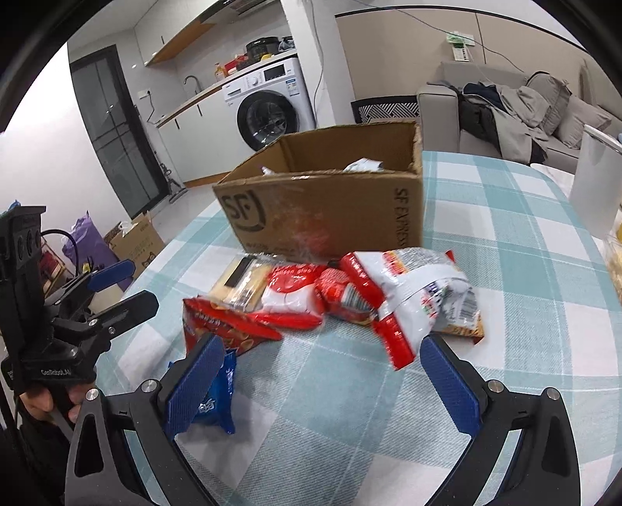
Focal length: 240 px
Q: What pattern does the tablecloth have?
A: A checked pattern
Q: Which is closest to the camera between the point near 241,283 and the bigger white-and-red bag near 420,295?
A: The bigger white-and-red bag.
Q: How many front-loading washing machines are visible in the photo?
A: One
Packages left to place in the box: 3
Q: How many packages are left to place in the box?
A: 3 packages
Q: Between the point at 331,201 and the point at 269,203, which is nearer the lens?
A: The point at 331,201.
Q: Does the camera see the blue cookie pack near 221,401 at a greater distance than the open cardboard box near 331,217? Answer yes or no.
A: No.
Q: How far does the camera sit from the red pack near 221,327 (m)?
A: 0.193 meters.
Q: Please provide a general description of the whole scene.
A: The photo shows a home interior in which a cardboard box and several colourful packages rest on a cloth-covered table, with dark gripper jaws in the foreground. A kitchen area with a front-loading washing machine is visible behind the table on the left, and a grey sofa with cushions and cloth items stands on the right.
